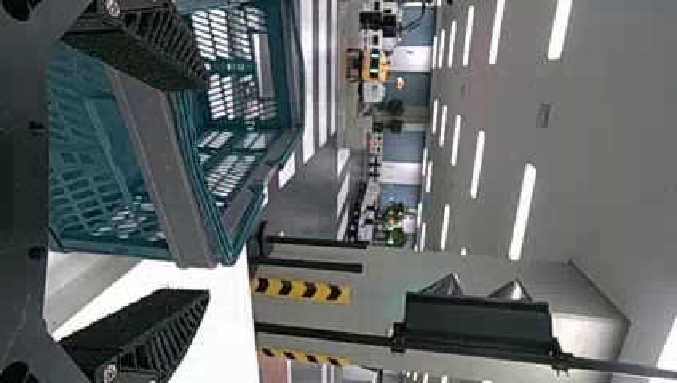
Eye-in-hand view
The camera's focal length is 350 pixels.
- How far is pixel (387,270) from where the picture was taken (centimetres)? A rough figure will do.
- 290cm
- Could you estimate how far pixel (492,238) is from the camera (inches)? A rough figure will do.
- 204in
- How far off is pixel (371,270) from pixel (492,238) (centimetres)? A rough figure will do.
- 307cm
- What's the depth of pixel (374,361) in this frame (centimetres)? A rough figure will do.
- 269cm
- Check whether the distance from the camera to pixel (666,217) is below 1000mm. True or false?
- False
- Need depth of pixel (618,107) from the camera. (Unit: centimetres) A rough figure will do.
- 254cm
